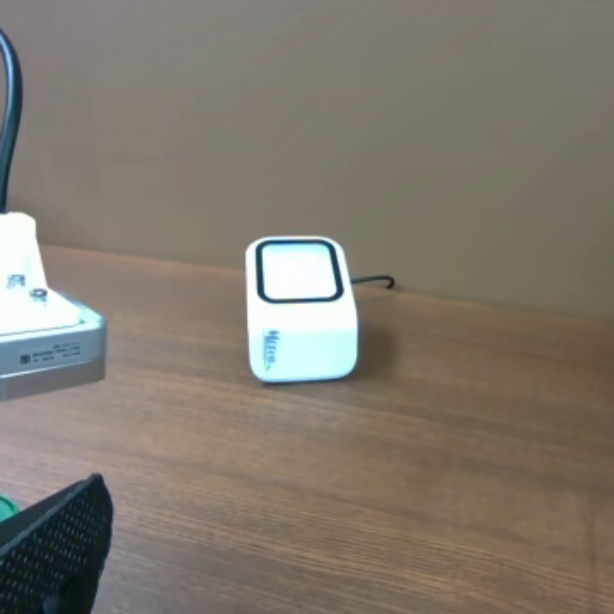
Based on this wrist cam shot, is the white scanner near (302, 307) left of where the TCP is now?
yes

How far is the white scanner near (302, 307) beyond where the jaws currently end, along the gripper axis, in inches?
13.2 inches

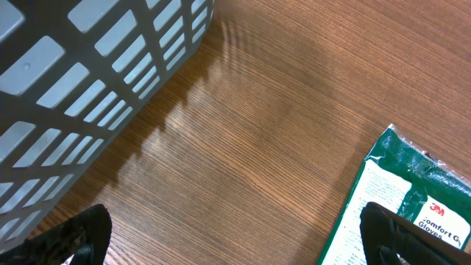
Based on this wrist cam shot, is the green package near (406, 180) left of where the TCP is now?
no

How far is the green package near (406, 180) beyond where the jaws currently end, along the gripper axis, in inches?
5.4 inches

